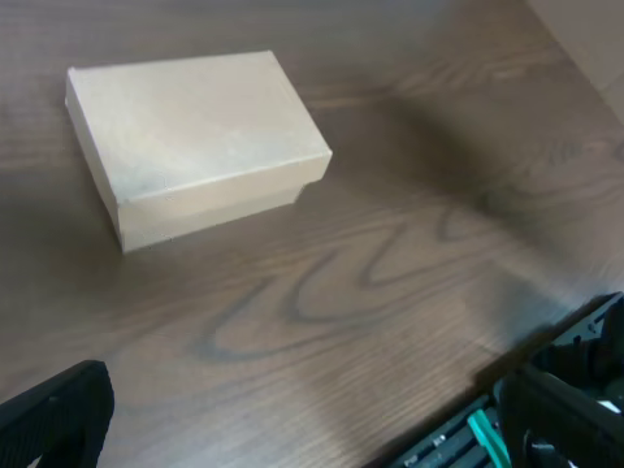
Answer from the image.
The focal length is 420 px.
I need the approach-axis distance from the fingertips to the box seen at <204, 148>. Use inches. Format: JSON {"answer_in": 11}
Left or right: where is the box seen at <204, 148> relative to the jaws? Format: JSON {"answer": "left"}
